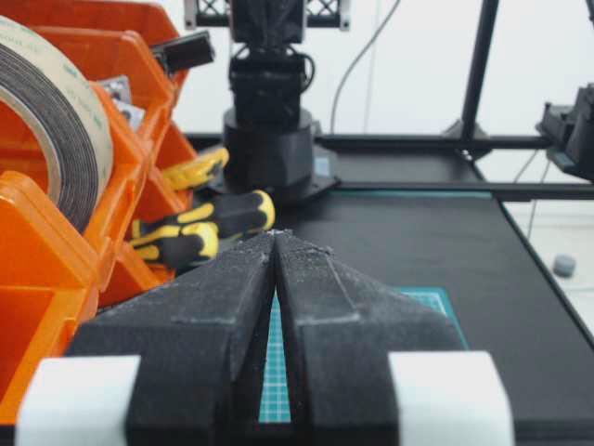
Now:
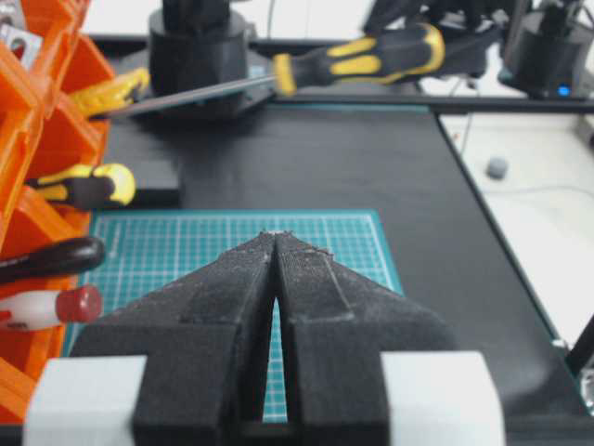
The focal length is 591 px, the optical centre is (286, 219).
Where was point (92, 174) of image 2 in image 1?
[181, 233]
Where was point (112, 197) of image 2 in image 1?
[201, 252]
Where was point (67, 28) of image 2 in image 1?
[164, 105]
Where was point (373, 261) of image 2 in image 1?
hidden
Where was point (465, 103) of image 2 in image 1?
[528, 189]
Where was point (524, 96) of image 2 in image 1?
[588, 183]
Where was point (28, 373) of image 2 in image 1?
hidden
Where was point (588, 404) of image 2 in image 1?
out of view
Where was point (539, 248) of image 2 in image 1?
out of view
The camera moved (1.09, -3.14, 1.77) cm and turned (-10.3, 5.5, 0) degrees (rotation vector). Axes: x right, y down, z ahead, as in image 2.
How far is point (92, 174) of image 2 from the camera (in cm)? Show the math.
Match in image 1: (181, 233)
Lens distortion: small
Without the rotation = (181, 233) rotated by (10.3, -5.5, 0) degrees = (119, 125)
Parallax in y = 125 - 174 = -49 px
Pixels from centre = 125 - 219 = -94 px
Depth = (focal length * move down - pixels from centre * move ahead) / parallax = (591 * (-3.14) - (-94) * 1.77) / (-49) = (-1855.74 - (-166.38)) / (-49) = -1689.36 / (-49) = 34.5 cm
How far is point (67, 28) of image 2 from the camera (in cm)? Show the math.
Match in image 1: (164, 105)
Lens distortion: small
Without the rotation = (164, 105) rotated by (10.3, -5.5, 0) degrees = (95, -15)
Parallax in y = -15 - 28 = -43 px
Pixels from centre = -15 - 219 = -234 px
Depth = (focal length * move down - pixels from centre * move ahead) / parallax = (591 * (-3.14) - (-234) * 1.77) / (-43) = (-1855.74 - (-414.18)) / (-43) = -1441.56 / (-43) = 33.5 cm
